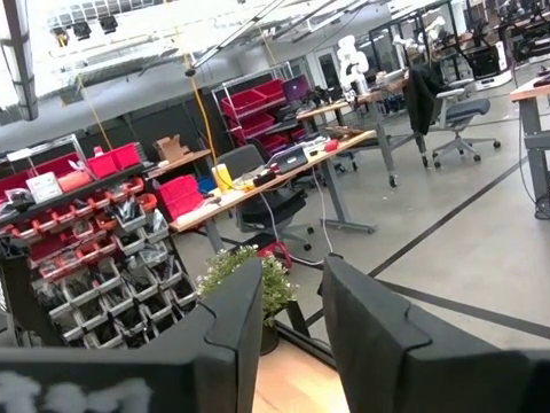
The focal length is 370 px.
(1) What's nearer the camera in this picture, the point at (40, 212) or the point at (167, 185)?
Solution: The point at (40, 212)
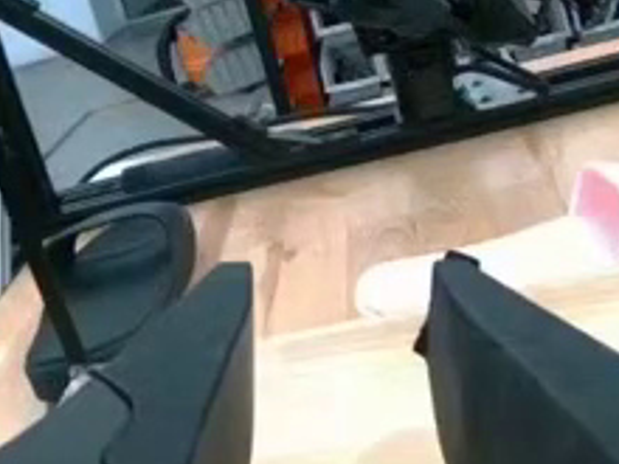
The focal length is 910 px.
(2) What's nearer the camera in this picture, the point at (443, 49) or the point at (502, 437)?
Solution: The point at (502, 437)
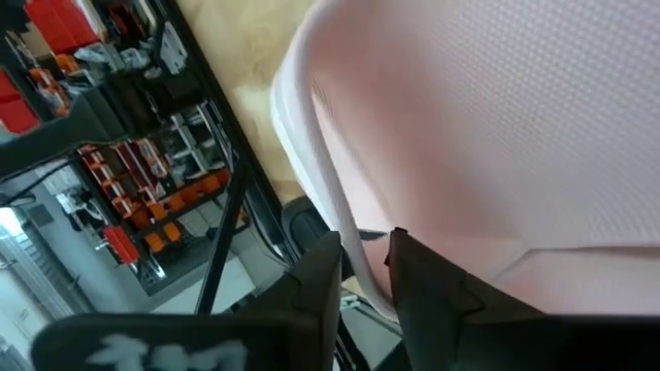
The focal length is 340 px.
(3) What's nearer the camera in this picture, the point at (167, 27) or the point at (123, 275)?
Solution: The point at (167, 27)
